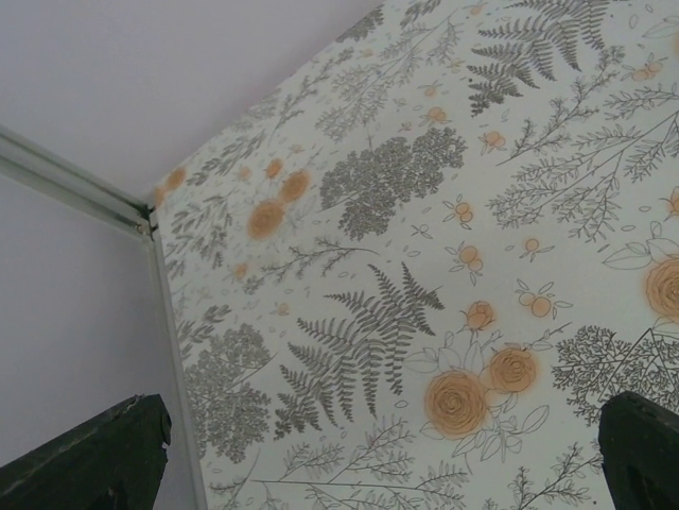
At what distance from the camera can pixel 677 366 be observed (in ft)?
0.749

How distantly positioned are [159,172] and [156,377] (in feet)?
0.776

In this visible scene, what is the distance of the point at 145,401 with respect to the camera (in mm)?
91

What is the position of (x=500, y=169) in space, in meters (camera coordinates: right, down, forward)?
(0.117, -0.062, 0.324)

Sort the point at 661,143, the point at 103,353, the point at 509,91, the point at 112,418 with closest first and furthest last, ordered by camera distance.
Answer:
the point at 112,418 → the point at 661,143 → the point at 509,91 → the point at 103,353

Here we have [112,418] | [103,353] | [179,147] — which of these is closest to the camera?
[112,418]

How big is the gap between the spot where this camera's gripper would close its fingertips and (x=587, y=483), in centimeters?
20.1

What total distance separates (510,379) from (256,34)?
396mm

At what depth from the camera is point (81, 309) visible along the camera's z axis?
0.434m

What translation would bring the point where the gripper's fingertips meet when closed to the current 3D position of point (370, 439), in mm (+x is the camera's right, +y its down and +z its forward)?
(12, 87, 205)

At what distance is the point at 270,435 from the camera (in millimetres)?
341

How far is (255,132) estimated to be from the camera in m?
0.486

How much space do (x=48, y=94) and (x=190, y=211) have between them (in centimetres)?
16.3

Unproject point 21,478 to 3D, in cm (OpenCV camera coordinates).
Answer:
(-4.2, 3.0, 6.4)

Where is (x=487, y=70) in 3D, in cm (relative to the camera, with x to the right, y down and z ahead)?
(12.0, -14.9, 36.3)

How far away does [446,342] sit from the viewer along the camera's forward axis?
29.8 cm

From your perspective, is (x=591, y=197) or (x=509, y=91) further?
(x=509, y=91)

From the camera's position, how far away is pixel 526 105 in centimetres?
33.3

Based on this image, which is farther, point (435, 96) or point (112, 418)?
point (435, 96)

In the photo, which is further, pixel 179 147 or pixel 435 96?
pixel 179 147

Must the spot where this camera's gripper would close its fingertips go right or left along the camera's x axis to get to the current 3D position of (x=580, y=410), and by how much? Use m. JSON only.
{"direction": "right", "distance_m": 0.125}

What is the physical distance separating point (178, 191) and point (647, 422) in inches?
19.86

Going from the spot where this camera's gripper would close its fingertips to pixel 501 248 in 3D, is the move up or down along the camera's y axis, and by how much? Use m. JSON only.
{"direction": "up", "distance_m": 0.039}

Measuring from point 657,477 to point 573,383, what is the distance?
0.199 m

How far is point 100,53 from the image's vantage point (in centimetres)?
42.9

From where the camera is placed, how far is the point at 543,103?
1.070 feet

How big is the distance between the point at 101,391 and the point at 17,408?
0.231 ft
